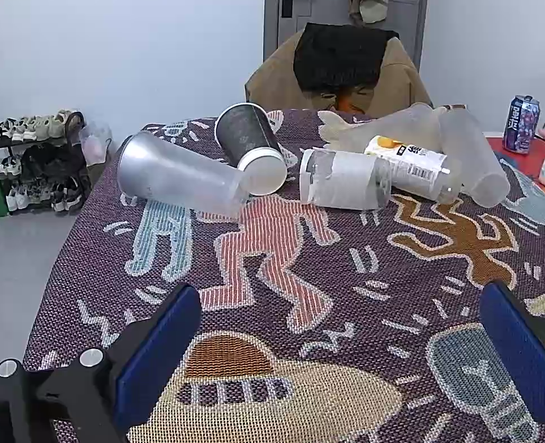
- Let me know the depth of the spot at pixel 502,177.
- It's 37.8 cm away.
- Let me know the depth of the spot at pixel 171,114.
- It's 177.8 cm away.
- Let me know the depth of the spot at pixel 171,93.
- It's 171.0 cm away.
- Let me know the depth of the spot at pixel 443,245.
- It's 35.0 cm away.
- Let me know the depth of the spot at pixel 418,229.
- It's 37.9 cm away.
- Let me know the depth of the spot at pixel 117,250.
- It's 35.4 cm away.
